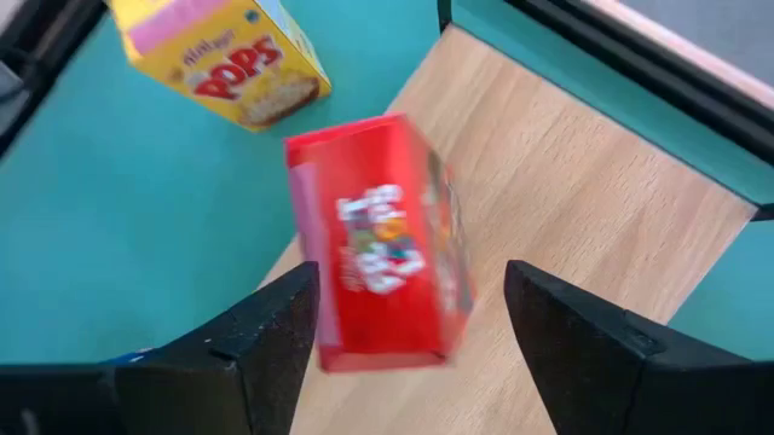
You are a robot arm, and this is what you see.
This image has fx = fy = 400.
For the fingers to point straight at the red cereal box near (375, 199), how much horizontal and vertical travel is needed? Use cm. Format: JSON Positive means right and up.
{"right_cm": -1, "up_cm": 2}

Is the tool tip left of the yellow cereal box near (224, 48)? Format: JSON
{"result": false}

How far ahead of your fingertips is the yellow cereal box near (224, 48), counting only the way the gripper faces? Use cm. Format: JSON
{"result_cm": 13}

